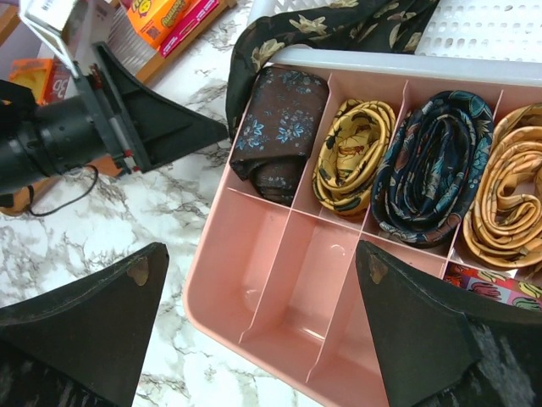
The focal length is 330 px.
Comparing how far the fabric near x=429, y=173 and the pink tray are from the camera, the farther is the pink tray.
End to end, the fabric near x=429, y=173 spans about 108 millimetres.
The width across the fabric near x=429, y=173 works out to 61 millimetres.
